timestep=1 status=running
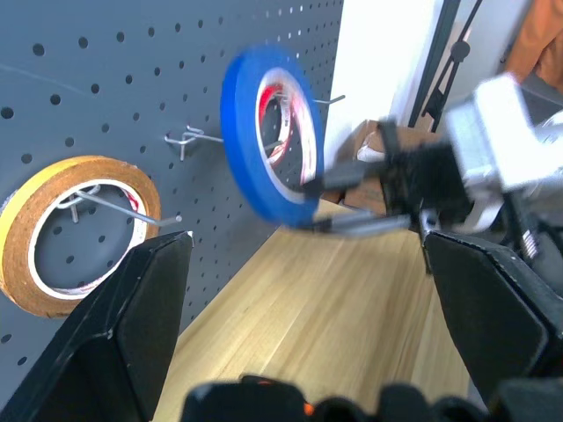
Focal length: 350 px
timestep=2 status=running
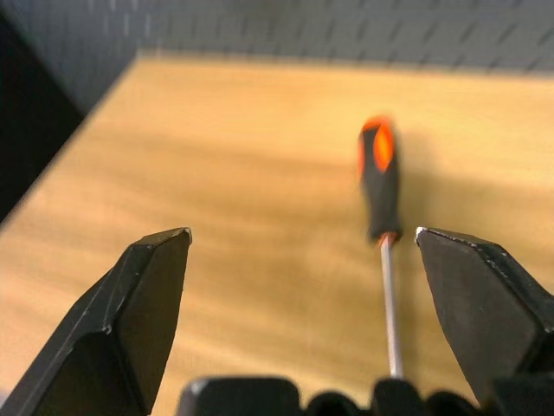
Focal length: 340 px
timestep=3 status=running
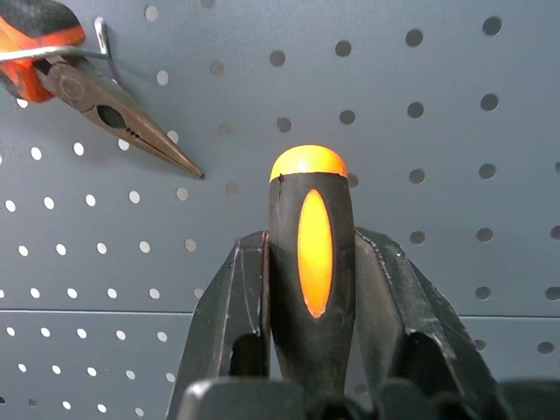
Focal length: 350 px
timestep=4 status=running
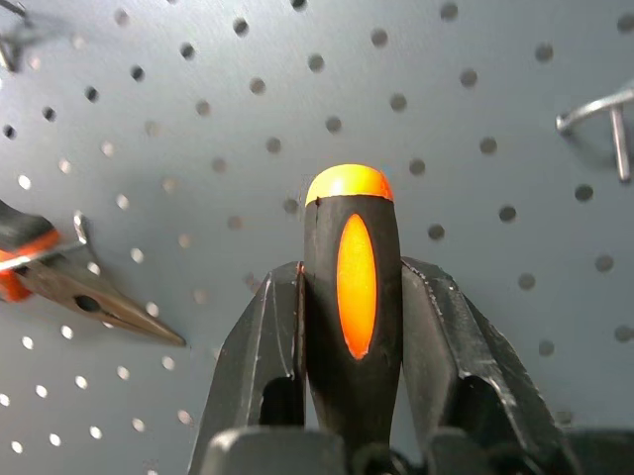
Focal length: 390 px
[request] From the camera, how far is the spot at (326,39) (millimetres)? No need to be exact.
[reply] 144 mm.
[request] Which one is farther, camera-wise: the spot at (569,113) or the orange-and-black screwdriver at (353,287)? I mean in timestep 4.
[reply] The spot at (569,113).
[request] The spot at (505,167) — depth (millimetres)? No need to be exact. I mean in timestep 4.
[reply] 138 mm.
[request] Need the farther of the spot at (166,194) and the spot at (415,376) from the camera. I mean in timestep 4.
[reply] The spot at (166,194).
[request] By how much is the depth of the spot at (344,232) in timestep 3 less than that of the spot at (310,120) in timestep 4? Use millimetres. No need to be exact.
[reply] 56 mm.
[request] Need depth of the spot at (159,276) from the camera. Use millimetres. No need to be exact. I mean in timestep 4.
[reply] 165 mm.
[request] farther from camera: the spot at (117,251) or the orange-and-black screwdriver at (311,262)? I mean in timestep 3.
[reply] The spot at (117,251).
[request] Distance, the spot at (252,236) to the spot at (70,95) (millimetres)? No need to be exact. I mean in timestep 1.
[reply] 298 mm.
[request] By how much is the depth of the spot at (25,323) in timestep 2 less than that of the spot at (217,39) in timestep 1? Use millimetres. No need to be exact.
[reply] 68 mm.
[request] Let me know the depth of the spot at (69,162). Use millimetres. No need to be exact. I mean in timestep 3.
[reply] 157 mm.
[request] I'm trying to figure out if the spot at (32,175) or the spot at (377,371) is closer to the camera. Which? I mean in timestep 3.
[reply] The spot at (377,371).
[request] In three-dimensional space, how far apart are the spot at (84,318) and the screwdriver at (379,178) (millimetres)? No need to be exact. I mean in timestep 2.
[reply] 172 mm.
